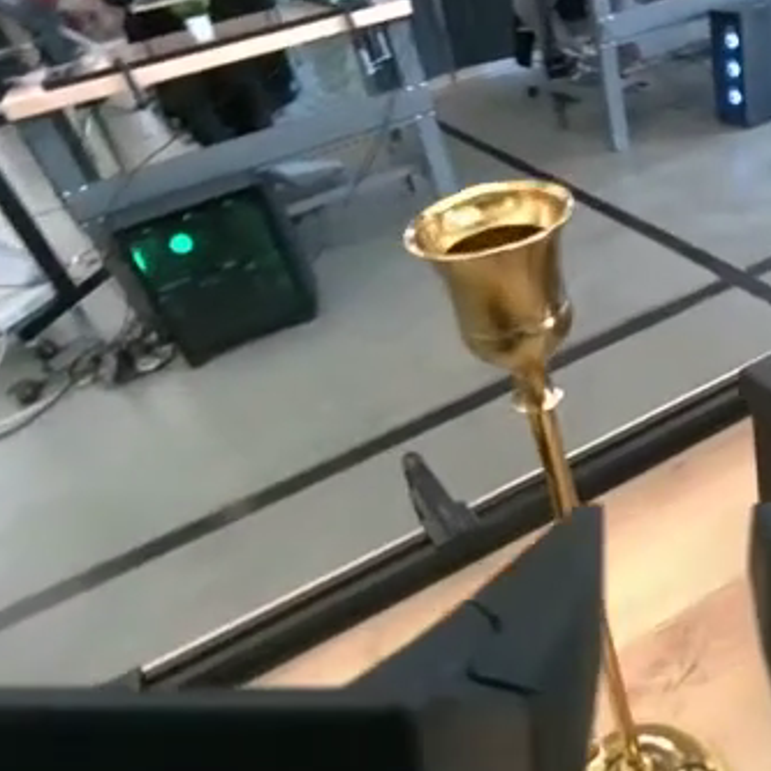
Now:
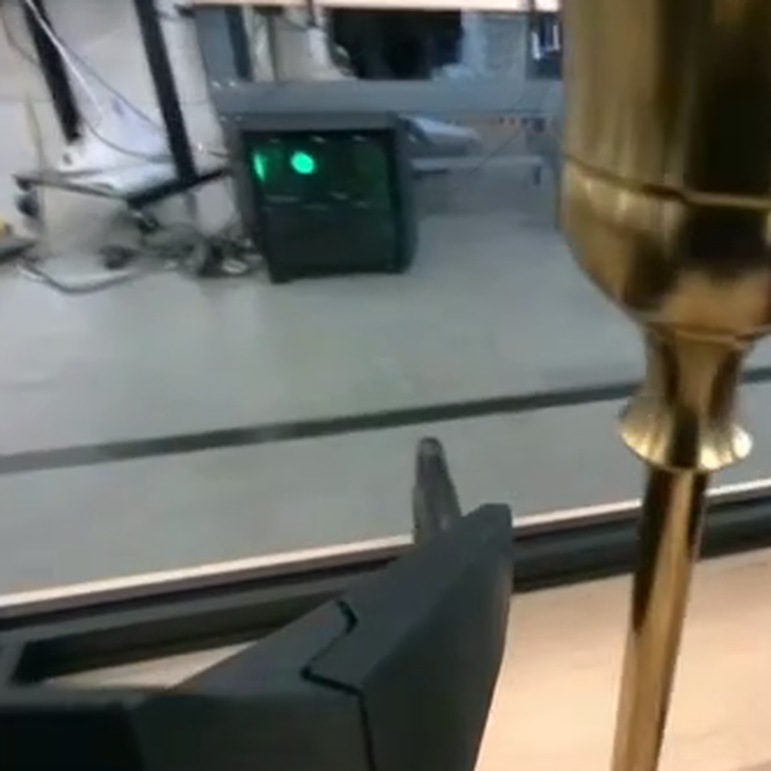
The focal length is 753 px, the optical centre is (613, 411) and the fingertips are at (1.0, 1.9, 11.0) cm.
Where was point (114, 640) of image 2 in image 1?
[224, 671]
